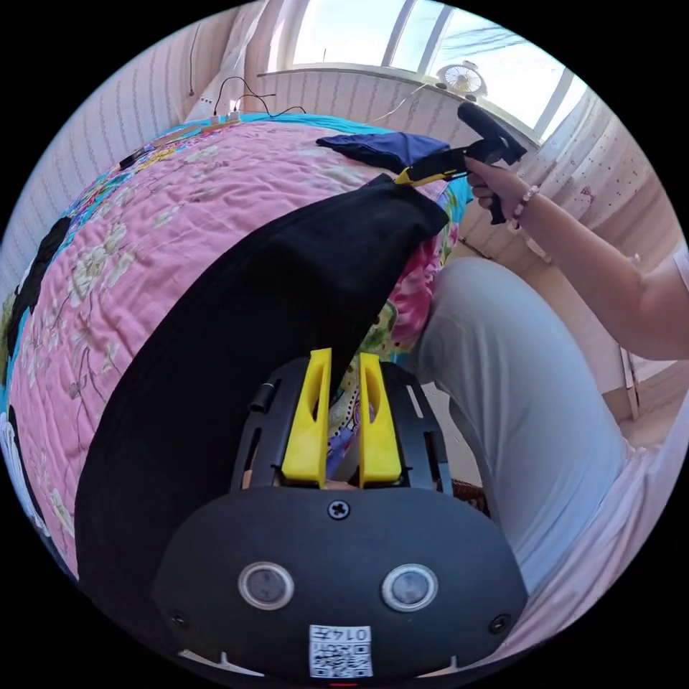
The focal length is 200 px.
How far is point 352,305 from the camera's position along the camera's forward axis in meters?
0.220

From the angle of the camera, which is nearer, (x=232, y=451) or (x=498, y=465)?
(x=232, y=451)

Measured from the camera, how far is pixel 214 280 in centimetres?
18.4

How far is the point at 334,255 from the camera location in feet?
0.732

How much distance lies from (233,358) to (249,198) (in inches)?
10.83

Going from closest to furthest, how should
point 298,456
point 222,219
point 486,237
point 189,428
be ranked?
point 298,456 < point 189,428 < point 222,219 < point 486,237

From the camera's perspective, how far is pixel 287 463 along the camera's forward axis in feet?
0.207

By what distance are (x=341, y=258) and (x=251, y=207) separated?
0.186 m

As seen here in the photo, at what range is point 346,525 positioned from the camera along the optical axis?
0.042 meters

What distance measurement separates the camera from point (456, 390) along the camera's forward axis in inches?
10.84

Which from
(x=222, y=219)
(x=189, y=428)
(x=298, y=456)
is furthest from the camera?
(x=222, y=219)

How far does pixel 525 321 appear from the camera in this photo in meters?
0.210

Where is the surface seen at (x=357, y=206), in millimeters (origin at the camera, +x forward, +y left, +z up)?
(261, -17, 221)

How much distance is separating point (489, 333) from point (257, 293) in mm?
297

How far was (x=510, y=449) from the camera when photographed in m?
0.190

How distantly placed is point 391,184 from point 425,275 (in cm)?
19.9

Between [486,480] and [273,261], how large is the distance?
1.292ft

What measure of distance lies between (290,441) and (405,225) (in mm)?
332

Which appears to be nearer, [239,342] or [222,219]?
[239,342]

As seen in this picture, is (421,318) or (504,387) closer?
(504,387)

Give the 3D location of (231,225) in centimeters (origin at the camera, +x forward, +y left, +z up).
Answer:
(23.3, 16.8, 18.4)

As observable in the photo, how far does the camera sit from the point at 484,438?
225 mm

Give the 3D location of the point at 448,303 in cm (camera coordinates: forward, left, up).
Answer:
(29.3, -16.2, 7.7)
